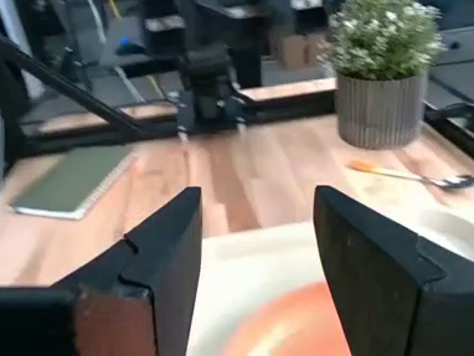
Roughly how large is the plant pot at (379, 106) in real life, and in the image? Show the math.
Real size ≈ 13.5 cm
Edge pixels: (336, 112), (422, 111)
Apparent size = √((422 - 336)² + (112 - 111)²) = 86 px
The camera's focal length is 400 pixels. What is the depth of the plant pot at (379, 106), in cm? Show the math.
Distance from the camera = focal length × real size / apparent size = 400 × 13.5 / 86 = 62.8 cm
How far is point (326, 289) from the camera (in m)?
0.39
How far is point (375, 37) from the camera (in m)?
0.58
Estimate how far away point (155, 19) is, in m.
0.39
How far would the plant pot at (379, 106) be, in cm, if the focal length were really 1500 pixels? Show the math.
Distance from the camera = focal length × real size / apparent size = 1500 × 13.5 / 86 = 235.5 cm
